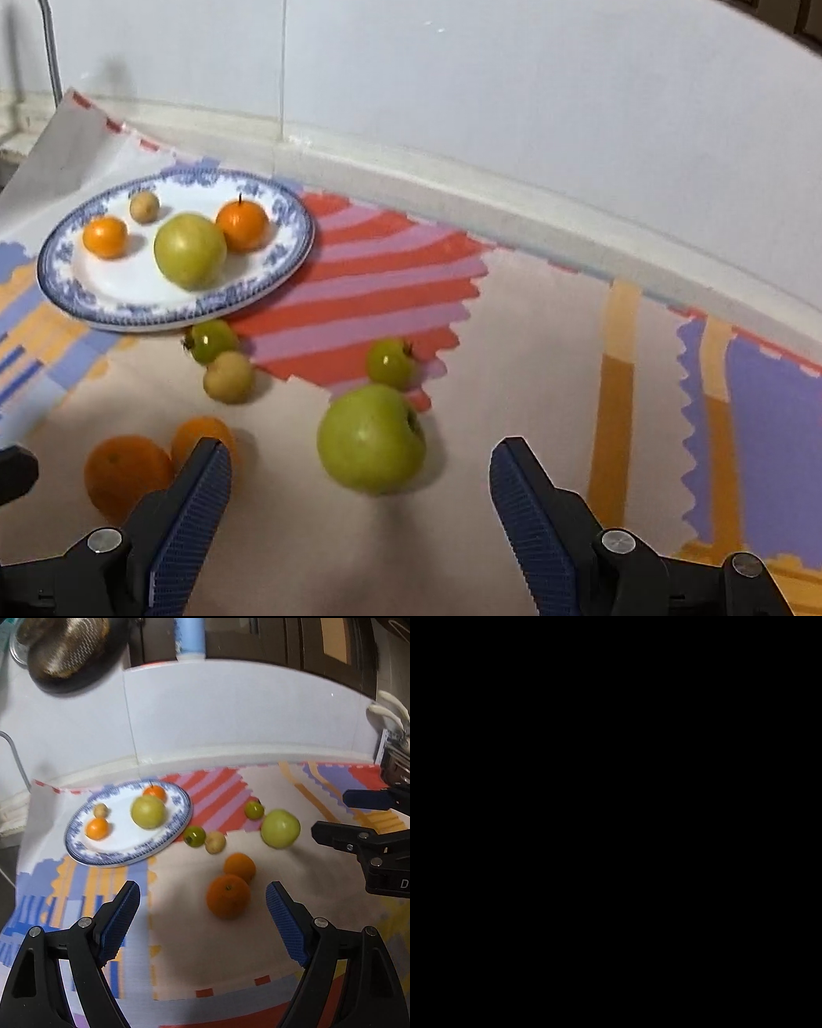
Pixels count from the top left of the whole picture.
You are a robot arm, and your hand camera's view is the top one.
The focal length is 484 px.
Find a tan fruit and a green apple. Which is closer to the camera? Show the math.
Tan fruit: at (229, 375), depth ≈ 23.9 cm
Green apple: at (190, 248), depth ≈ 28.9 cm
Compare the depths: 23.9 < 28.9
Closer: tan fruit
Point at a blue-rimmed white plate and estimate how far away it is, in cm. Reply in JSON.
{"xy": [288, 264], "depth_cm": 32.6}
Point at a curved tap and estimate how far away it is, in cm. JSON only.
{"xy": [49, 32], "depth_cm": 33.5}
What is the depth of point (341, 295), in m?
0.326
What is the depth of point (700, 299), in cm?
31.4
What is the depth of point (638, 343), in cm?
31.0
